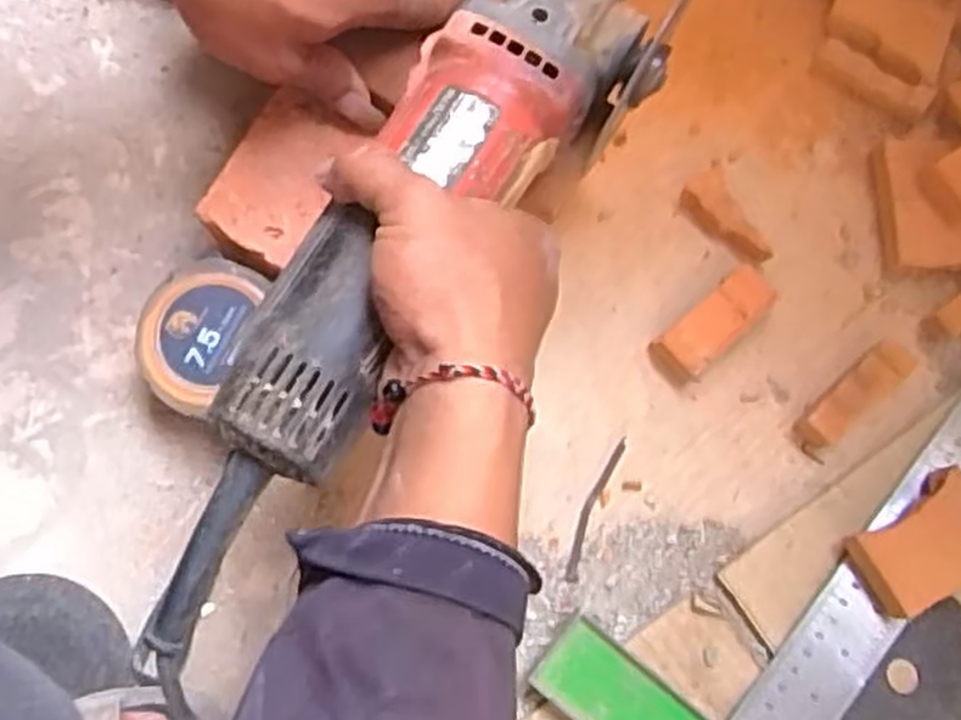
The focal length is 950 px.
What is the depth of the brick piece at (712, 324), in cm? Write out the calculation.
Endpoints: (662, 371), (765, 279)
Physical size ≈ 6.8 cm
Size in the image = sqrt((765 - 662)^2 + (371 - 279)^2) = 138 px
Distance = focal length * physical size / size in the image = 950 * 6.8 / 138 = 46.8 cm
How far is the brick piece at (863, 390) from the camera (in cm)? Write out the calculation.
Endpoints: (798, 444), (906, 349)
Physical size ≈ 7.0 cm
Size in the image = sqrt((906 - 798)^2 + (444 - 349)^2) = 144 px
Distance = focal length * physical size / size in the image = 950 * 7.0 / 144 = 46.2 cm
